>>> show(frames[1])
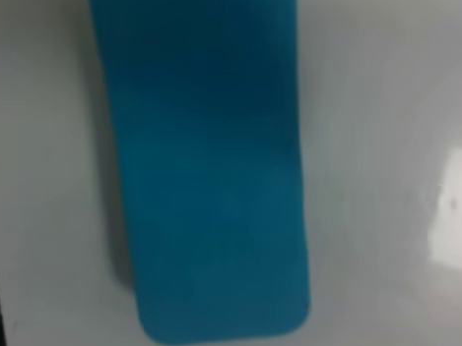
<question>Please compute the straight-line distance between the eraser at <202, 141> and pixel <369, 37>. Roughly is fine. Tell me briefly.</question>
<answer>Straight line: 2 in.</answer>
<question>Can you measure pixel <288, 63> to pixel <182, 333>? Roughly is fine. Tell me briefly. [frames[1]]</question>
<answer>The distance is about 3 in.</answer>
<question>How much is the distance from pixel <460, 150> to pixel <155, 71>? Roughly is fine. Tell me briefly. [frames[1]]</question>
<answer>It comes to 3 in.</answer>
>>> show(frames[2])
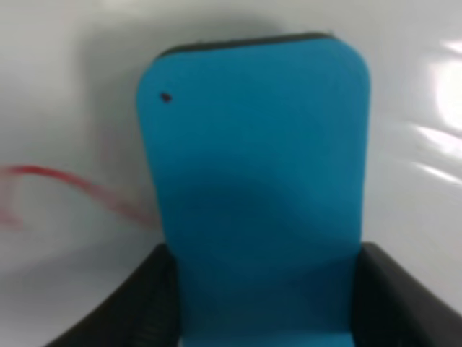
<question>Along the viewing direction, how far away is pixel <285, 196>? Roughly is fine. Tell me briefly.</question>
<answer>4 in, roughly.</answer>
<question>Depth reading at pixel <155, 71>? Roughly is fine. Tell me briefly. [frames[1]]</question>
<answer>Approximately 6 in.</answer>
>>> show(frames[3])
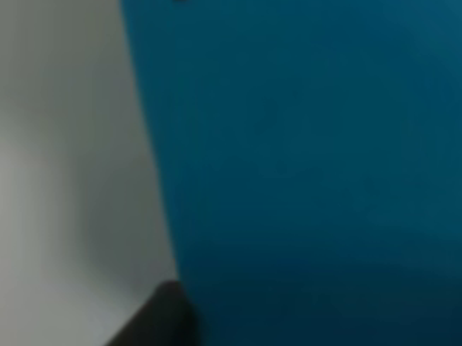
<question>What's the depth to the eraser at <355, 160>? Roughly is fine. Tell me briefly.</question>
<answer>Maybe 4 in.</answer>
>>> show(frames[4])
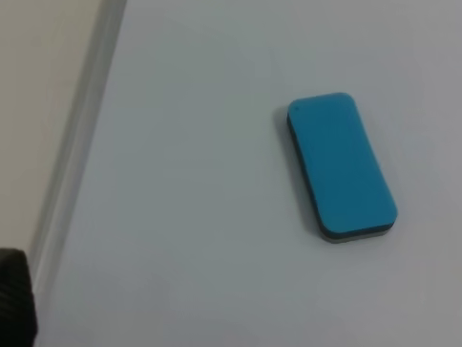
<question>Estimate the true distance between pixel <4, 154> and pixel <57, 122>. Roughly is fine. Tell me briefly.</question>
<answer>I'd say 2 in.</answer>
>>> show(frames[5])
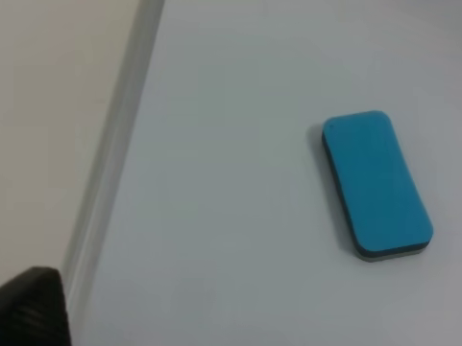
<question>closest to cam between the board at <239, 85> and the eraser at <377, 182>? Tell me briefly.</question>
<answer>Should be the eraser.</answer>
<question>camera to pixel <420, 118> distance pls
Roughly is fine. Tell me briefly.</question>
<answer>About 17 in.</answer>
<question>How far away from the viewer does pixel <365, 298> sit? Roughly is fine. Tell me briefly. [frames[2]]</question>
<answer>Depth: 4 in.</answer>
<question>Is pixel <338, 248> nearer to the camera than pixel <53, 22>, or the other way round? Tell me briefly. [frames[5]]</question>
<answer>Pixel <338, 248> sits closer.</answer>
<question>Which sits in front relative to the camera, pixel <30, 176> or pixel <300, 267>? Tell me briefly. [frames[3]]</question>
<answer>Pixel <300, 267> sits closer.</answer>
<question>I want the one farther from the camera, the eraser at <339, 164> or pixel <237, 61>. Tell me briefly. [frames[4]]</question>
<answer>That's pixel <237, 61>.</answer>
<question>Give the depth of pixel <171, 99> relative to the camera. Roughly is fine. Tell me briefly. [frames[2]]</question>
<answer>That's 4 in.</answer>
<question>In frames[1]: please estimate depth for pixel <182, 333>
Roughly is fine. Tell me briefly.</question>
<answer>7 in.</answer>
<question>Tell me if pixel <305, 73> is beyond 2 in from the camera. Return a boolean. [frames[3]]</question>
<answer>true</answer>
